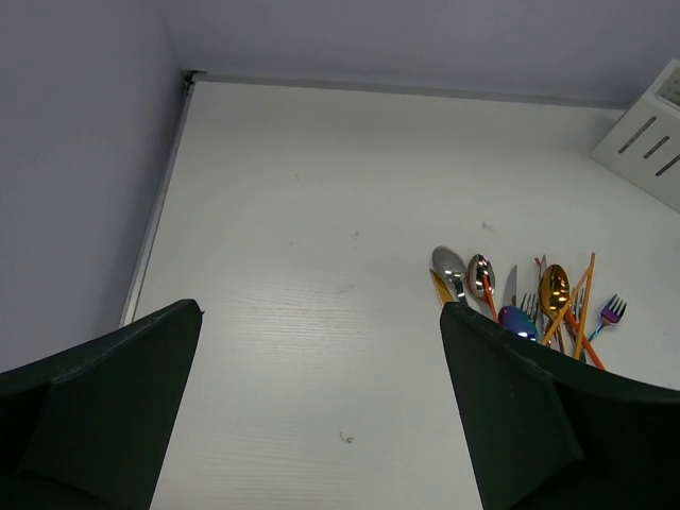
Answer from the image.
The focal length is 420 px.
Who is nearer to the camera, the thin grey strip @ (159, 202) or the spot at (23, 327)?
The spot at (23, 327)
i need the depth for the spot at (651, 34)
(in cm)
Around 63.6 centimetres
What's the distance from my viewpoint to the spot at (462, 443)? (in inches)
Around 19.2 inches
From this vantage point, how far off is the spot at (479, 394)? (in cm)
Around 11.1 centimetres
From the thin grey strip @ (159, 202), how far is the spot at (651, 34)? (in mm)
Around 798 millimetres
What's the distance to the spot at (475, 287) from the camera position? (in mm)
Around 561 millimetres
